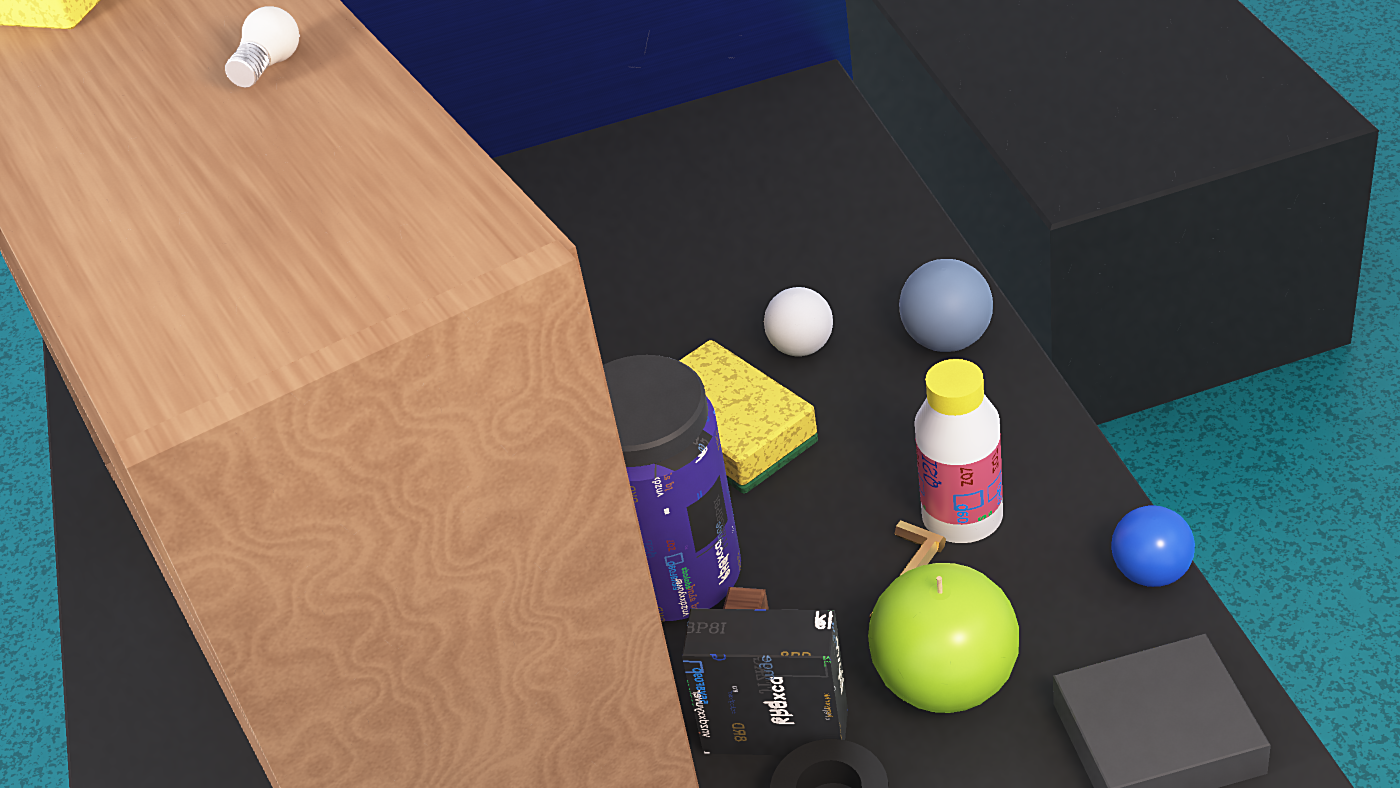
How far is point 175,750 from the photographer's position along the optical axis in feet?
3.303

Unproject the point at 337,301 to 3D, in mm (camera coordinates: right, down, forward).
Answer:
(-127, -32, 658)

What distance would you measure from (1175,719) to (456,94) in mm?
696

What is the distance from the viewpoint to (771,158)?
1.330 metres

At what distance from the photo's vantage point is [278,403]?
0.625 m

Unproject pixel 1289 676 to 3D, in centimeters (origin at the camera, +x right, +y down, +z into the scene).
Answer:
(57.4, 27.5, 182.6)

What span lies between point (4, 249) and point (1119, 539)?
623 mm

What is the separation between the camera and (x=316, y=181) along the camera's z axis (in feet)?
2.345

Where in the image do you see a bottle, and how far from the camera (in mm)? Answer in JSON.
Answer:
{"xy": [959, 454], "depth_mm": 993}

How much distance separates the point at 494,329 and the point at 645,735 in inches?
9.74

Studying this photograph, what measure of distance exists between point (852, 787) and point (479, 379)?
0.366 m

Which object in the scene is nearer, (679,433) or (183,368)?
(183,368)

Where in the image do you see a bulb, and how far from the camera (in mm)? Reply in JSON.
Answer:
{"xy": [262, 44], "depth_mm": 763}

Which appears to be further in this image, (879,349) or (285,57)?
(879,349)

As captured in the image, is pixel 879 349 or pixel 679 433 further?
pixel 879 349

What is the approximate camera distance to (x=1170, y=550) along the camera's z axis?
3.183ft

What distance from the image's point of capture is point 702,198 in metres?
1.307

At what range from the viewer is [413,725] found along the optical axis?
74.5cm

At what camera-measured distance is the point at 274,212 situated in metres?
0.703
